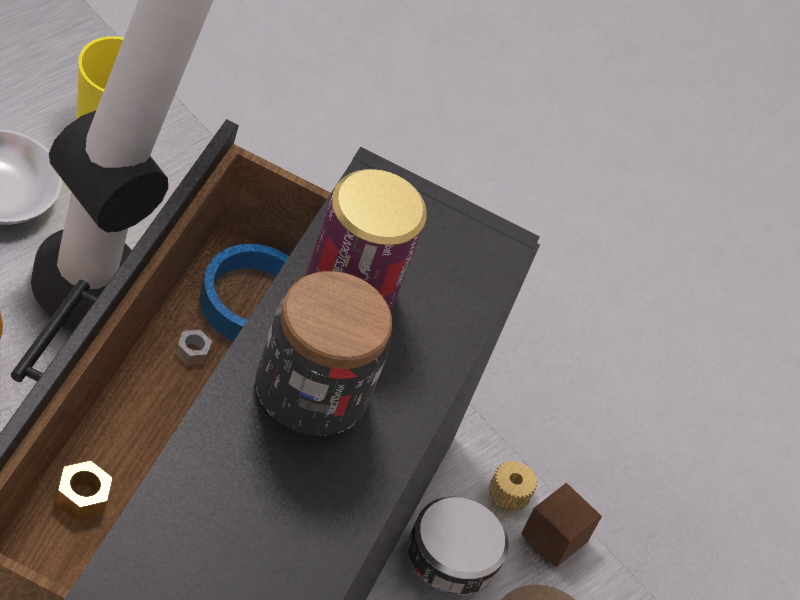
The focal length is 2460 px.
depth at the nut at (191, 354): 2.04m
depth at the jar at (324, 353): 1.79m
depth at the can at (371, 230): 1.86m
